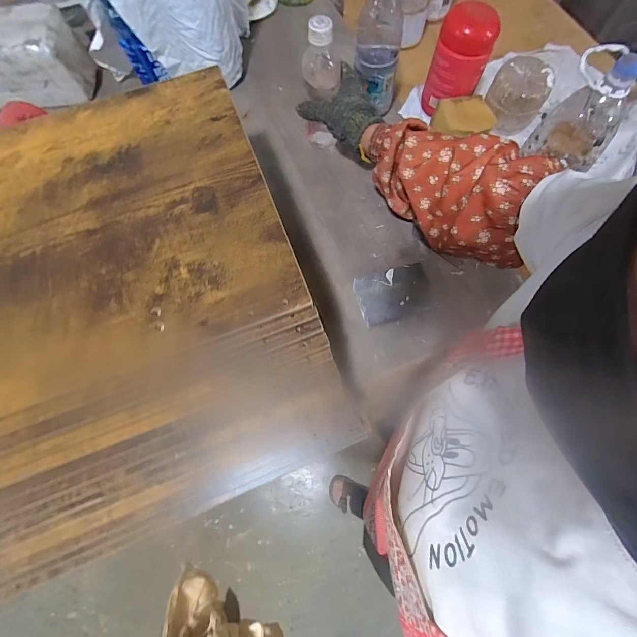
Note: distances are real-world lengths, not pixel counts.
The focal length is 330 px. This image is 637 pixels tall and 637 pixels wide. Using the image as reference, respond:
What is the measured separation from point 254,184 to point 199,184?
2.24 inches

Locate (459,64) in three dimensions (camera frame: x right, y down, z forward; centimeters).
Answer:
(21.4, -38.6, 49.9)

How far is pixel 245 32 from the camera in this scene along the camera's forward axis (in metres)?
0.655

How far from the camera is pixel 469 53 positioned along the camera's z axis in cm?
48.5

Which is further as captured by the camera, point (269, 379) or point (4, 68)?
point (4, 68)

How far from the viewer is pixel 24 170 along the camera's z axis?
0.352m

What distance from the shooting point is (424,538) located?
22.7 cm

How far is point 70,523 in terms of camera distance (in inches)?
13.12

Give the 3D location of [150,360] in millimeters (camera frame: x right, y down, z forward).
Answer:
(-143, 36, 280)

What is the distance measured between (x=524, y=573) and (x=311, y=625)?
4.143ft

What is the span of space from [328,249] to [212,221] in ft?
0.698

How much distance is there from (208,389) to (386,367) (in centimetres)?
23.6

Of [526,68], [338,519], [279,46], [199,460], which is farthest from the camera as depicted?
[338,519]

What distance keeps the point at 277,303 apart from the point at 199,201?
0.136 metres

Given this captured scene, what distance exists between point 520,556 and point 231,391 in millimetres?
246

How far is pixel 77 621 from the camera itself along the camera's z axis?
3.417 ft

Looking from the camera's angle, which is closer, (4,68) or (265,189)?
(265,189)

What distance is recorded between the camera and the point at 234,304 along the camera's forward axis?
297mm

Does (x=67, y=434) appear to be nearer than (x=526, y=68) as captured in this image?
Yes

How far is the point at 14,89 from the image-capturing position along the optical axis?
1.873 ft

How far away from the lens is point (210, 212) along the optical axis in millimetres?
325

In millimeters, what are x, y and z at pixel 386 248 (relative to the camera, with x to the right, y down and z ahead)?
(104, -107, 498)

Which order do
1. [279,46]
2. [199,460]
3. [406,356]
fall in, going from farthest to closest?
1. [279,46]
2. [406,356]
3. [199,460]
